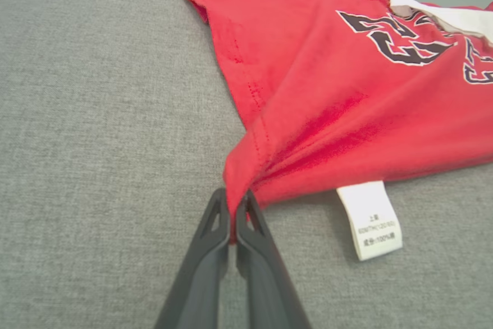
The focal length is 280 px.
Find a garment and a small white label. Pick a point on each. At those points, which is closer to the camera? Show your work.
Garment: at (379, 98), depth ~ 17.8 cm
Small white label: at (365, 199), depth ~ 12.7 cm
Comparison: 12.7 < 17.8
Closer: small white label
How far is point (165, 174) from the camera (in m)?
0.128
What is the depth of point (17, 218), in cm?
10.8
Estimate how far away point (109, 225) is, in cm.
11.2
